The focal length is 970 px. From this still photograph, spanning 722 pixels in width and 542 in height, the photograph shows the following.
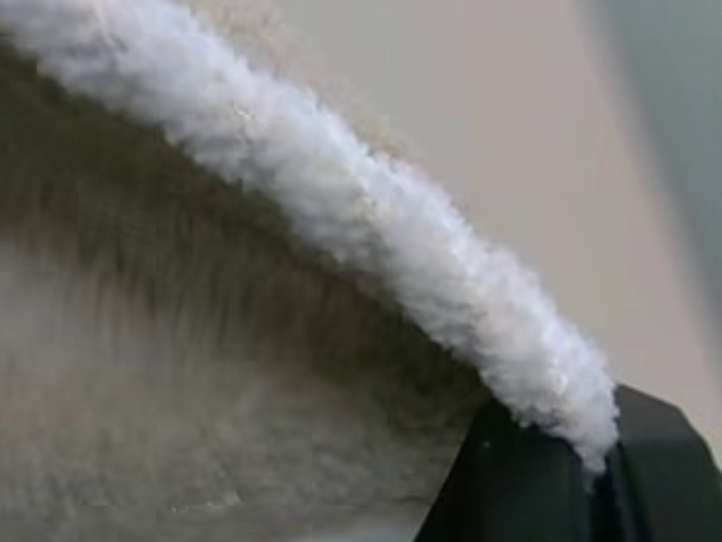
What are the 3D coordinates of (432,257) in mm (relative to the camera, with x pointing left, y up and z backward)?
(-6, 1, -73)

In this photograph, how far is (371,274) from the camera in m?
0.075

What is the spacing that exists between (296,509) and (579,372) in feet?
0.097

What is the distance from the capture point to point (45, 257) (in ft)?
0.284

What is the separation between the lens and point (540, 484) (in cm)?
6.7

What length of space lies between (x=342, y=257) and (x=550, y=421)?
0.020 m

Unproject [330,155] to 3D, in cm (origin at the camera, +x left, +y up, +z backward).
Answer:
(0.2, 0.8, -6.9)

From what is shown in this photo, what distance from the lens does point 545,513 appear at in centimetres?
6.7

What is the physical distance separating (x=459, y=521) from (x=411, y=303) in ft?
0.057

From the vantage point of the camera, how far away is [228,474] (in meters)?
0.086

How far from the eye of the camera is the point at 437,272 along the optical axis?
73 mm

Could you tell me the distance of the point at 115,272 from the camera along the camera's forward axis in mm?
86

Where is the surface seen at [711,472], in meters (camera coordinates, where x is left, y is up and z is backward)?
(-0.027, -0.015, -0.071)

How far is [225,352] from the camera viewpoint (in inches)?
3.34

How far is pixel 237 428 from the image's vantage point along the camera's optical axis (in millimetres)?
85
